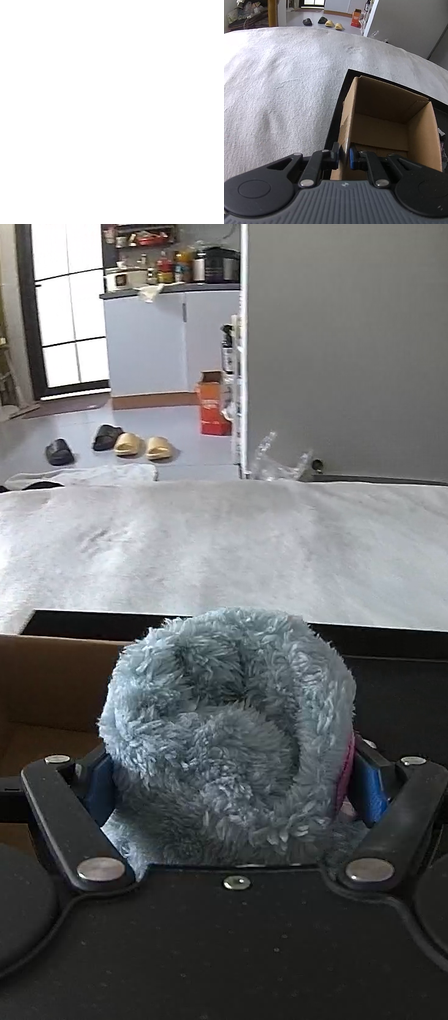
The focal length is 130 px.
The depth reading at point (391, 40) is 47.2 inches.
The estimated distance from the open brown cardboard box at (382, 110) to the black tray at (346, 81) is 4.3 inches.
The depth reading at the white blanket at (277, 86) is 11.1 inches.
